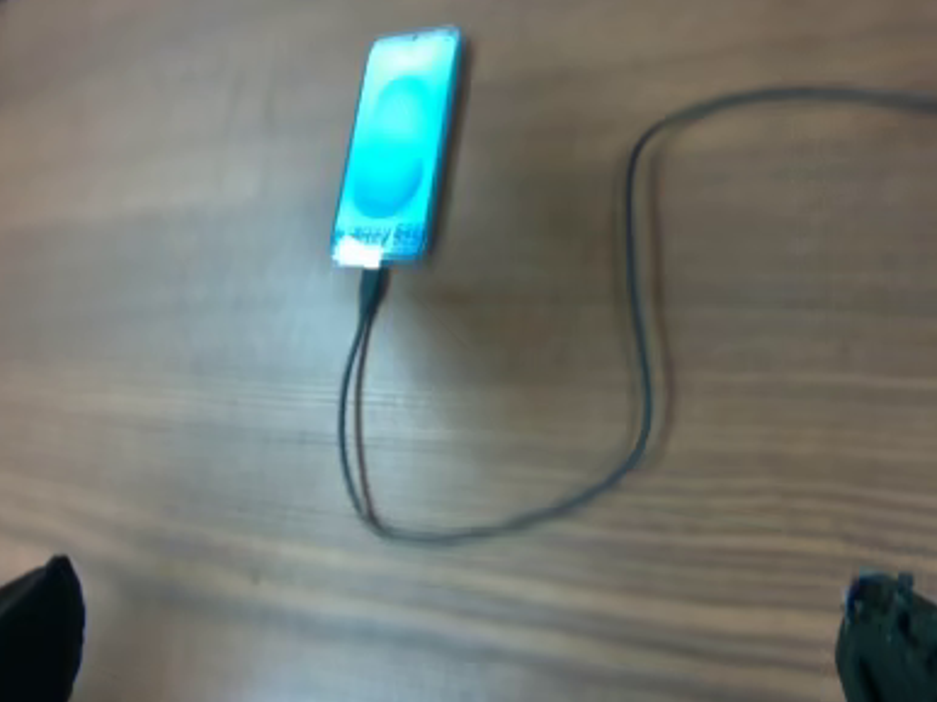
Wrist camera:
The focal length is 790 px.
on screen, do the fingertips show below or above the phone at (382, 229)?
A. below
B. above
A
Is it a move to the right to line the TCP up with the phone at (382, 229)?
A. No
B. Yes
A
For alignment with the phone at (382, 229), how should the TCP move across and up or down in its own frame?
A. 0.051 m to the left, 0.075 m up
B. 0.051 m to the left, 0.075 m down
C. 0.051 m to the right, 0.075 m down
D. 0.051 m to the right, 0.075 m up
B
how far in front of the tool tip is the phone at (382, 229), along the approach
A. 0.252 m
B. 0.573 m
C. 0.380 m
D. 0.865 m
C
